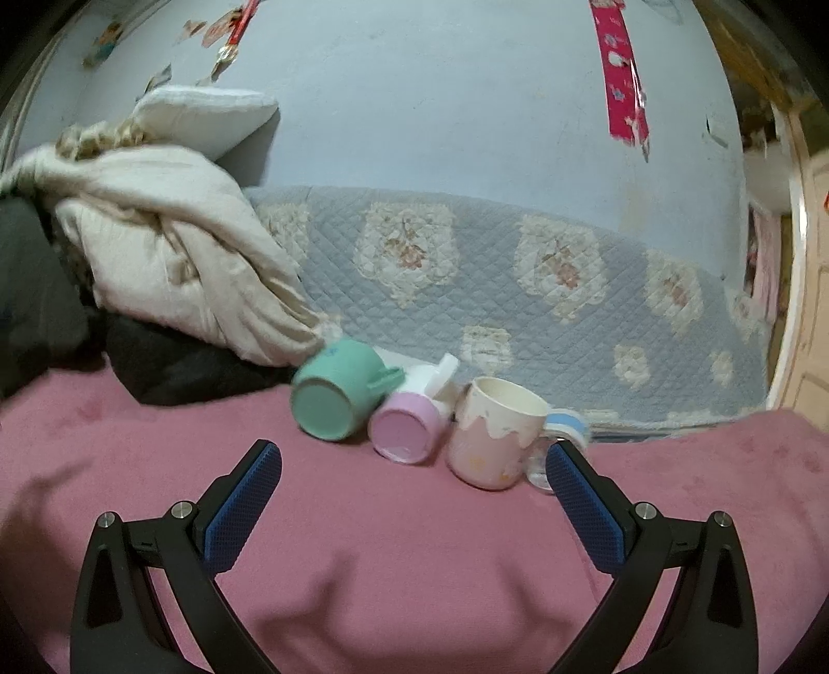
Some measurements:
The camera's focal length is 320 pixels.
Question: If sunlight bounced off a mirror at the green cup at (337,396) and landed on the cream-and-pink cup at (494,435), which way in the frame would the reflected light travel, right or left?
Answer: right

Question: Rotate this picture by 180°. Which side is the green cup at (337,396) on relative to the cream-and-pink cup at (494,435), right or left?
Answer: right

Question: If the pink-and-white cup at (407,425) were nudged slightly to the left from the camera's view, would the pink-and-white cup at (407,425) and the small blue-and-white cup at (566,423) end up further apart or closer together?
Answer: further apart

